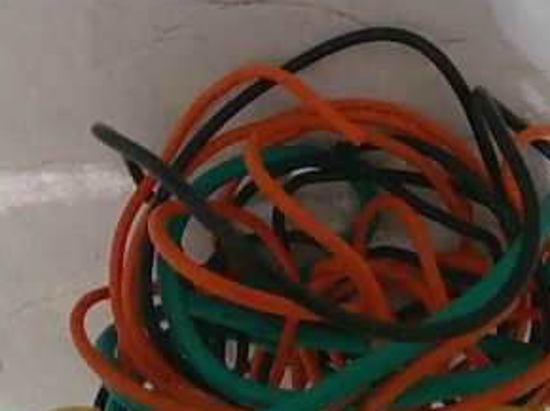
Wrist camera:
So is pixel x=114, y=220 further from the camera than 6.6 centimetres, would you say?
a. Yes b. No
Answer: a
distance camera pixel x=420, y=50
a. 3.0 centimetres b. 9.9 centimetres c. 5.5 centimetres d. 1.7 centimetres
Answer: b
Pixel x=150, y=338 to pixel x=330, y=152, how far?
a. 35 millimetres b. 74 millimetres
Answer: a
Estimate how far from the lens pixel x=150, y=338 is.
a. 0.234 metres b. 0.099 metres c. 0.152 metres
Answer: b
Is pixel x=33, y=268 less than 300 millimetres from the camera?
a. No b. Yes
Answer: b
